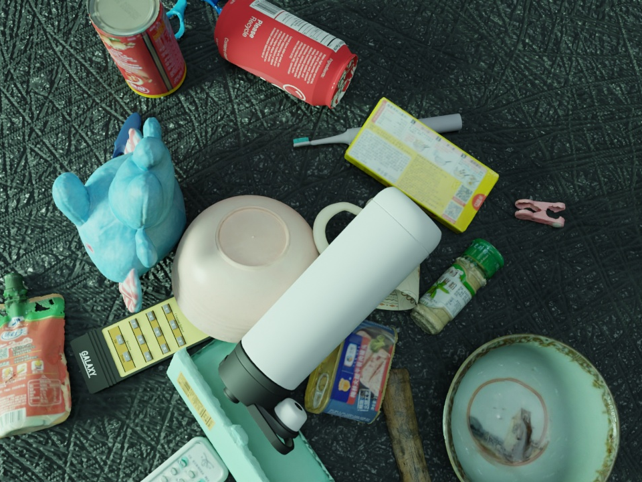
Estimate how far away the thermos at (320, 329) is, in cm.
53.2
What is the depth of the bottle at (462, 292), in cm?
63.3
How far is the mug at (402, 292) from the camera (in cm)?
61.1
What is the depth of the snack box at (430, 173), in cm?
65.5
